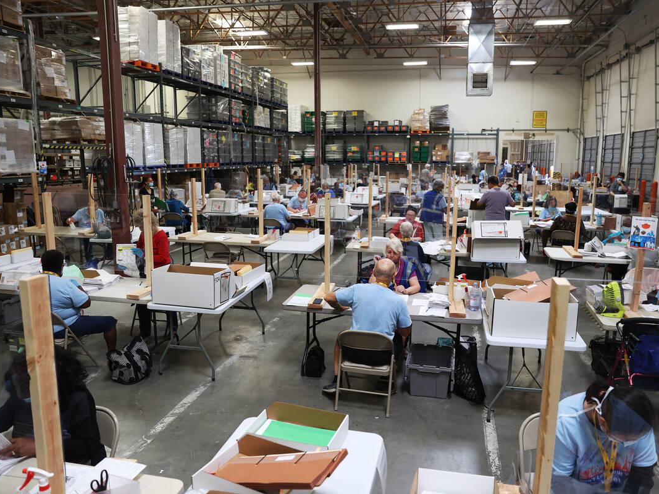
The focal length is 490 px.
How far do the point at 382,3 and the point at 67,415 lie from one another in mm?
16941

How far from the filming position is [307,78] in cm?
2379

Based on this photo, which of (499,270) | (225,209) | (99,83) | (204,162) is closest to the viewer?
(499,270)

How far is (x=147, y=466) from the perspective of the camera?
3.57 meters

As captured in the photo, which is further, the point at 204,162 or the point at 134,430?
the point at 204,162

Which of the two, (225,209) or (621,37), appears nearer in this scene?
(225,209)

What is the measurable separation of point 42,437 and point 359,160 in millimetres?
21630

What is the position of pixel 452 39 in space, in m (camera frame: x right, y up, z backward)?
(5.27, 8.89, -20.68)

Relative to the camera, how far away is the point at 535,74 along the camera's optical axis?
71.2 feet

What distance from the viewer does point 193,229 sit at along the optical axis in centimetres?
847

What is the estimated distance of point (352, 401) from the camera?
15.0 feet

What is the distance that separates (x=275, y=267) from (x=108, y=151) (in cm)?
354

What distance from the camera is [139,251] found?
592 cm

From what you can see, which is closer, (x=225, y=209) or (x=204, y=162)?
(x=225, y=209)

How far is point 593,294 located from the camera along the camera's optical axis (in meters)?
4.66

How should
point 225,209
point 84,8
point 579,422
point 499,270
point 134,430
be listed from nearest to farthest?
point 579,422 < point 134,430 < point 499,270 < point 225,209 < point 84,8

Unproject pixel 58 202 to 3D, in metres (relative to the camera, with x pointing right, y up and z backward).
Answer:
(-4.93, 0.80, -8.98)

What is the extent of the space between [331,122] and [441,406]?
63.5 feet

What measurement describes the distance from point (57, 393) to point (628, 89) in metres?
19.5

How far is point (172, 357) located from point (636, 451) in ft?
15.7

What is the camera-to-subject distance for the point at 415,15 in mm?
19521

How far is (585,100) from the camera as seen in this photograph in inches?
835

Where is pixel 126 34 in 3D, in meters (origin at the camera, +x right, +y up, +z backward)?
(-4.13, 4.33, -10.03)
